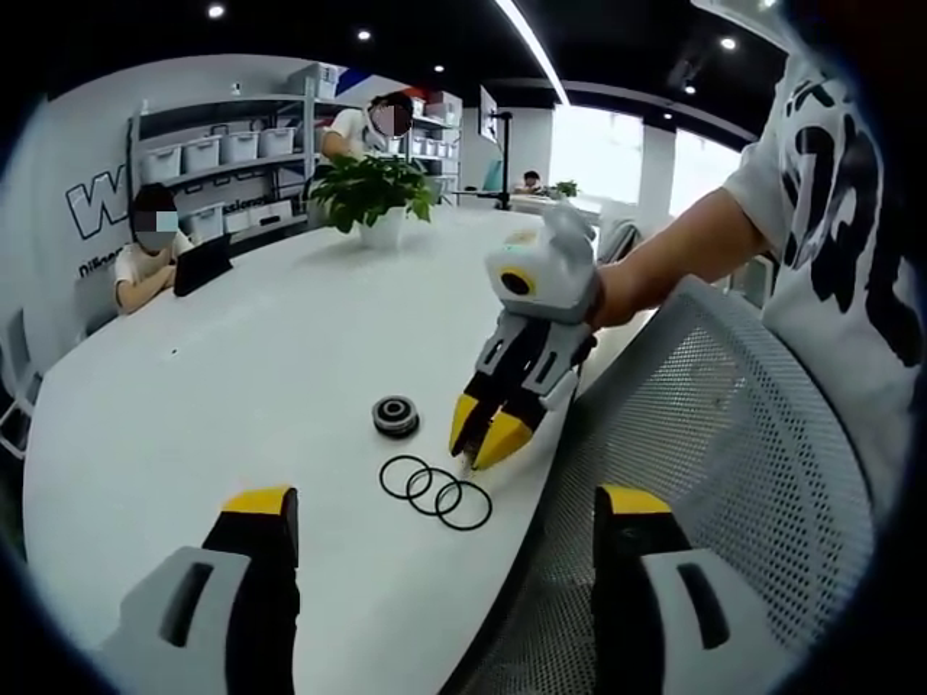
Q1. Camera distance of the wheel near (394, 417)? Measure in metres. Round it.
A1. Estimated at 0.27 metres.

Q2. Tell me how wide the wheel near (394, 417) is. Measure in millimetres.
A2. Around 43 millimetres, I'd say.

